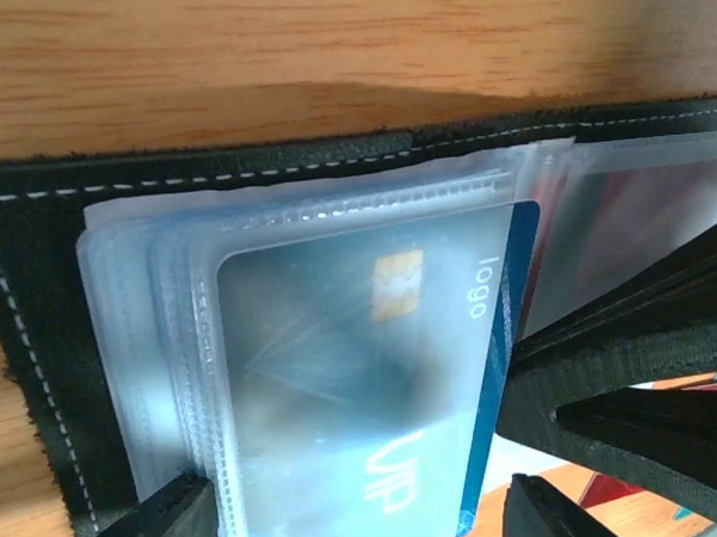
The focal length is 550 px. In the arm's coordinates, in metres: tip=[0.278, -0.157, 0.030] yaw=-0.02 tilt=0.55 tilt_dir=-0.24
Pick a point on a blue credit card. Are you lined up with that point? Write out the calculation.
Blue credit card: pixel (358, 331)
Spot straight below the gripper: (342, 479)
Error right in the image ≈ 0.003 m
Error up in the image ≈ 0.031 m
Image right, in the arm's axes = (cos(yaw), sin(yaw)) = (cos(-0.02), sin(-0.02)) = (1.000, -0.020)
Image up, in the arm's axes = (-sin(yaw), cos(yaw)) = (0.020, 1.000)
Move = error right · image right + error up · image up = 0.003 · (1.000, -0.020) + 0.031 · (0.020, 1.000) = (0.004, 0.031) m
Target = tip + move = (0.278, -0.157) + (0.004, 0.031) = (0.282, -0.126) m
Length of the move = √(0.004² + 0.031²) = 0.031 m
Lined up (within 0.02 m)? 0.031 ≥ 0.02, so no
